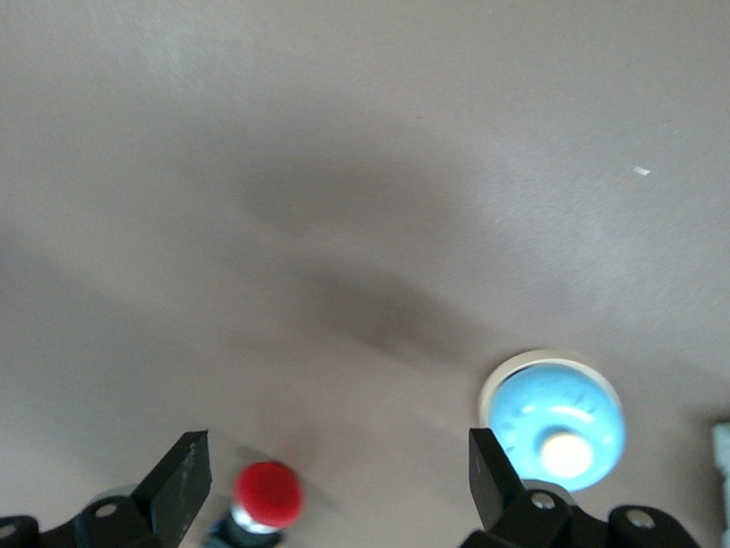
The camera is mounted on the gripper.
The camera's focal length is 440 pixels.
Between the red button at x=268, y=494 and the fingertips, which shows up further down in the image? The red button at x=268, y=494.
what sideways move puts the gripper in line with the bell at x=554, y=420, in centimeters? Right: 9.0 centimeters.
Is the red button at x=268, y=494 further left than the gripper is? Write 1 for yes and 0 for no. 1
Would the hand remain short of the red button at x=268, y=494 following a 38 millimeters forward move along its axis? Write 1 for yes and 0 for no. 1
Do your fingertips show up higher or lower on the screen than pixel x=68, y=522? Higher.
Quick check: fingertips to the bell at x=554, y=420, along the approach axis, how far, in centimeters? 2.1 centimeters.
